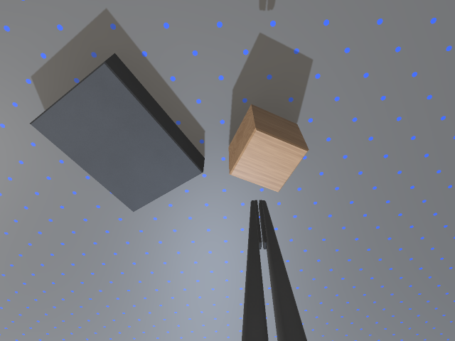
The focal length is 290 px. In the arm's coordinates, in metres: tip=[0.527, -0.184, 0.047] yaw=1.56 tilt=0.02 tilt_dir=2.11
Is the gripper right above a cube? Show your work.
Cube: at (266, 149)
Spot straight below the gripper: (253, 168)
Gap right in the image: about 0.008 m
Gap up in the image: about 0.015 m
Image right, in the arm's axes = (cos(yaw), sin(yaw)) = (cos(1.56), sin(1.56)) = (0.011, 1.000)
Image up, in the arm's axes = (-sin(yaw), cos(yaw)) = (-1.000, 0.011)
Move = gap right * image right + gap up * image up = 0.008 * (0.011, 1.000) + 0.015 * (-1.000, 0.011) = (-0.015, 0.008) m
Goal = tip + move = (0.527, -0.184) + (-0.015, 0.008) = (0.512, -0.176) m
Distance to move = sqrt((-0.015)^2 + 0.008^2) = 0.017 m
Lined up (within 0.02 m)? 0.017 < 0.02, so yes
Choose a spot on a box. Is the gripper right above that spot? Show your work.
Box: at (121, 136)
Spot straight below the gripper: (253, 168)
Gap right in the image: about -0.090 m
Gap up in the image: about 0.017 m
Image right, in the arm's axes = (cos(yaw), sin(yaw)) = (cos(1.56), sin(1.56)) = (0.011, 1.000)
Image up, in the arm's axes = (-sin(yaw), cos(yaw)) = (-1.000, 0.011)
Move = gap right * image right + gap up * image up = -0.090 * (0.011, 1.000) + 0.017 * (-1.000, 0.011) = (-0.018, -0.090) m
Goal = tip + move = (0.527, -0.184) + (-0.018, -0.090) = (0.509, -0.274) m
Distance to move = sqrt((-0.018)^2 + (-0.090)^2) = 0.092 m
Lined up (within 0.02 m)? 0.092 >= 0.02, so no
